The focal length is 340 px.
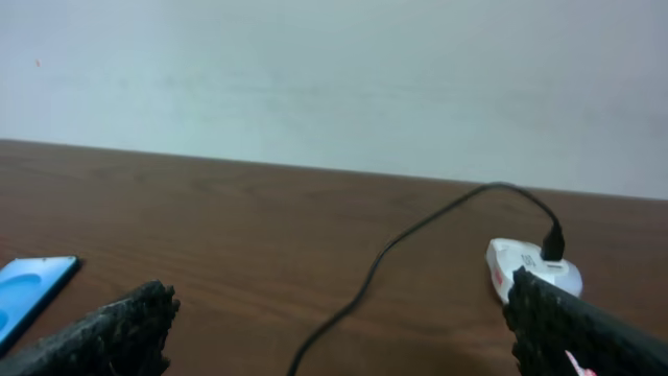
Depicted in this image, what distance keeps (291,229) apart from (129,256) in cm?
19.9

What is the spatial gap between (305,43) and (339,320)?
0.427 m

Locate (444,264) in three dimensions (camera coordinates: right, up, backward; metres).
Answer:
(0.131, -0.091, -0.393)

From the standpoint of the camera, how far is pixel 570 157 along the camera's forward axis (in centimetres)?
55.2

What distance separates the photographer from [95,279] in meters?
0.373

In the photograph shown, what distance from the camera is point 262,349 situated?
295mm

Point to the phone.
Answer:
(30,287)

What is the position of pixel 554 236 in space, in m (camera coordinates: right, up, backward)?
(0.204, -0.046, -0.307)

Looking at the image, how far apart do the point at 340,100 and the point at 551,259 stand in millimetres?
390

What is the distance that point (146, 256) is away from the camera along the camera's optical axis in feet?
1.338

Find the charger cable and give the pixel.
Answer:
(419, 226)

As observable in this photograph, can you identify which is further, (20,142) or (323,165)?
(20,142)

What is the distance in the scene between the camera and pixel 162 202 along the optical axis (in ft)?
1.724

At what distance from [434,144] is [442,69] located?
0.124 meters

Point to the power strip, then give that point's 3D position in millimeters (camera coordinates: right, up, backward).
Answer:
[527, 260], at (185, -70, -316)

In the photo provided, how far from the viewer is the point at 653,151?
1.725ft

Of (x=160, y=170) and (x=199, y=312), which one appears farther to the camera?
(x=160, y=170)

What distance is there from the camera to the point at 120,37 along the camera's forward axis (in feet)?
1.963

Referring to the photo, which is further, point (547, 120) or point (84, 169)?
point (84, 169)

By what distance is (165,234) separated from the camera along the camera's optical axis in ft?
1.477
